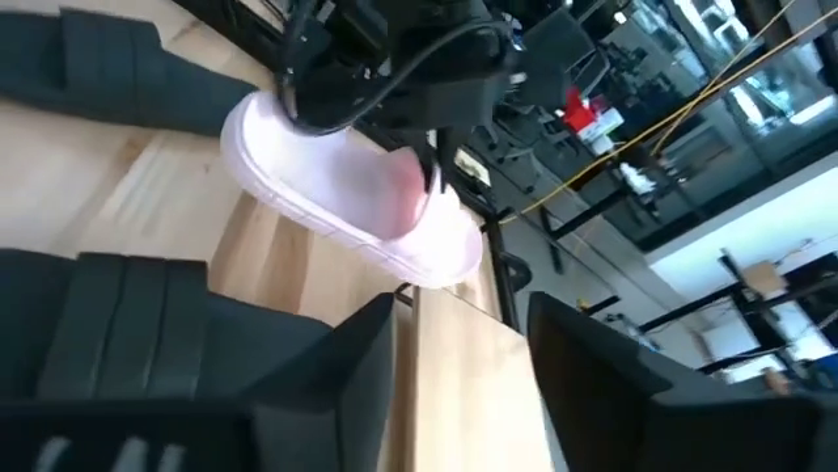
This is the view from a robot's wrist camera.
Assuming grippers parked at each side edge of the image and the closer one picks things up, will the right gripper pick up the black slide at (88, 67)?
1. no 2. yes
1
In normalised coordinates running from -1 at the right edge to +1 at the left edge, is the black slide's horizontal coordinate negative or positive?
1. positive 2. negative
1
